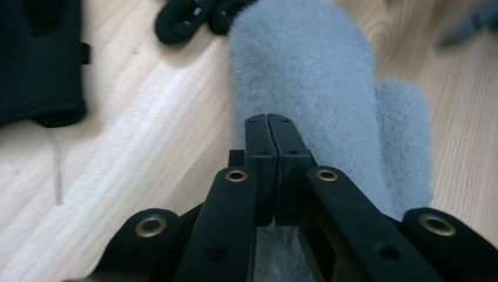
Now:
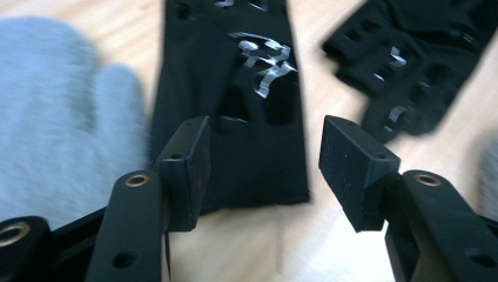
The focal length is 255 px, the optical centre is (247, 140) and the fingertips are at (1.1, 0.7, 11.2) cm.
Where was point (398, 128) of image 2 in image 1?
[199, 23]
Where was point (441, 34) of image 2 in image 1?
out of view
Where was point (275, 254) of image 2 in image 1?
[53, 183]
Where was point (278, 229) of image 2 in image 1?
[57, 155]
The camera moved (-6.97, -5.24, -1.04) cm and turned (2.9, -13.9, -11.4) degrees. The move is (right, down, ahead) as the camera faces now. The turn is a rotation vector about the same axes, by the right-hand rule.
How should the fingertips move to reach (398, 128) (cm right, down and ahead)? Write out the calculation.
In image 1: (199, 23)
Lens distortion: small
With the camera's turn undone = (199, 23) rotated by (-2.9, 13.9, 11.4) degrees = (284, 38)
Disparity in x = 284 - 398 = -114 px
Pixels from centre = 284 - 247 = 37 px
Depth = (focal length * move right - pixels from centre * move ahead) / disparity = (255 * (-6.97) - 37 * (-1.04)) / (-114) = (-1777.35 - (-38.48)) / (-114) = -1738.87 / (-114) = 15.3 cm
Right of the camera = (x - centre x) * depth / focal length = (398 - 247) * 15.3 / 255 = 9.1 cm
Down from the camera = (y - centre y) * depth / focal length = (128 - 140) * 15.3 / 255 = -0.7 cm
From the fingertips = (right, down, depth) - fingertips = (9.1, -0.7, 15.3) - (1.1, 0.7, 11.2) = (8.0, -1.4, 4.1) cm
Between the fingers? no
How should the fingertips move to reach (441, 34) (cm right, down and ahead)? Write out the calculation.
In image 1: out of view, so can't triangulate
Depth by eye ~ 17.8 cm
Right of the camera = (x - centre x) * depth / focal length = (441 - 247) * 17.8 / 255 = 13.5 cm
Down from the camera = (y - centre y) * depth / focal length = (34 - 140) * 17.8 / 255 = -7.4 cm
From the fingertips = (right, down, depth) - fingertips = (13.5, -7.4, 17.8) - (1.1, 0.7, 11.2) = (12.4, -8.1, 6.6) cm
Between the fingers? no
